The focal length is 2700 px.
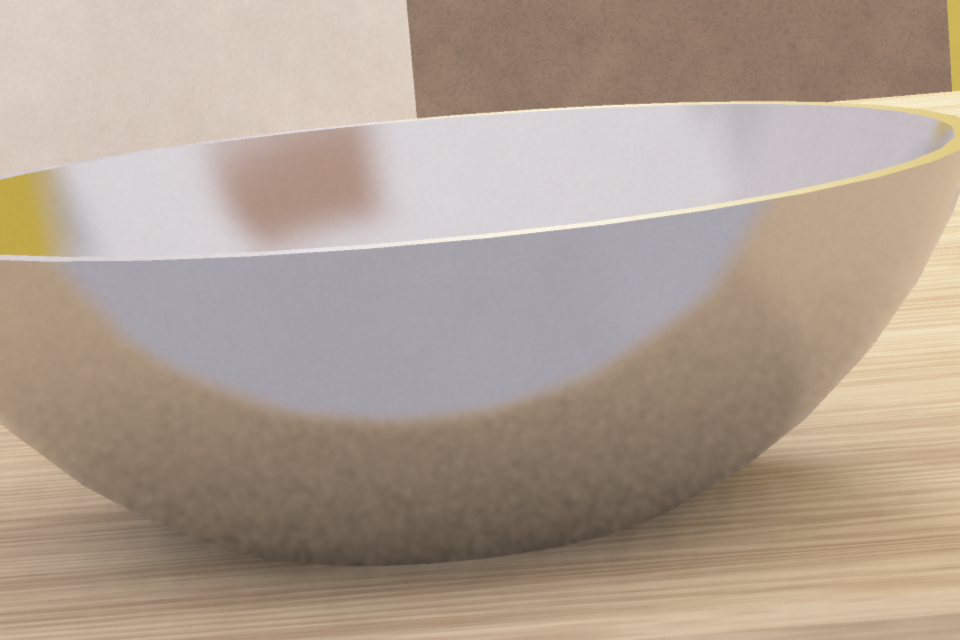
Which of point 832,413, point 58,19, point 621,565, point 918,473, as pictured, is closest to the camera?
point 621,565

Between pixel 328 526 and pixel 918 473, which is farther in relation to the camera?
pixel 918 473

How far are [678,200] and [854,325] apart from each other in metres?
0.089

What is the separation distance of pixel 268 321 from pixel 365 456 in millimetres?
22

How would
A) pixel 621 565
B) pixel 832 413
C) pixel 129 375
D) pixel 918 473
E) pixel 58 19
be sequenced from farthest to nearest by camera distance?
pixel 58 19, pixel 832 413, pixel 918 473, pixel 621 565, pixel 129 375

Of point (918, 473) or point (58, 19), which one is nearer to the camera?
point (918, 473)

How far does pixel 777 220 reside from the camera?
29.5 centimetres

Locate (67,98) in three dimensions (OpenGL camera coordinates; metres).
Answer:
(-0.084, 0.045, -0.546)

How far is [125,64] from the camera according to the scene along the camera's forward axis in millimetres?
553

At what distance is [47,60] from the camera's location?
543 millimetres

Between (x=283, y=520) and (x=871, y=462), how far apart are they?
0.290ft

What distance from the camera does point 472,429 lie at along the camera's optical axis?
298 mm

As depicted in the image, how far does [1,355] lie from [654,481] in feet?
0.255

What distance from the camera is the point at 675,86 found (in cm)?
324.1

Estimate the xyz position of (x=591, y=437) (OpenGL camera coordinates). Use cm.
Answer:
(1.3, -1.3, -30.3)

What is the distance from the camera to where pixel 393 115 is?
59.3cm

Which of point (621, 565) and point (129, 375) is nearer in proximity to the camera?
point (129, 375)

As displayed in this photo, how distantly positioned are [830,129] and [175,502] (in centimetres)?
12.0

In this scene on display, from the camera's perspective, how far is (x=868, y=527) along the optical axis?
12.89 inches

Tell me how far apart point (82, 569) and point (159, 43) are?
0.235 meters

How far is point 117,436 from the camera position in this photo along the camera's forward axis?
0.310 meters

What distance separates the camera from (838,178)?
0.383 metres

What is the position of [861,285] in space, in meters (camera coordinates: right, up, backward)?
(0.044, 0.004, -0.314)
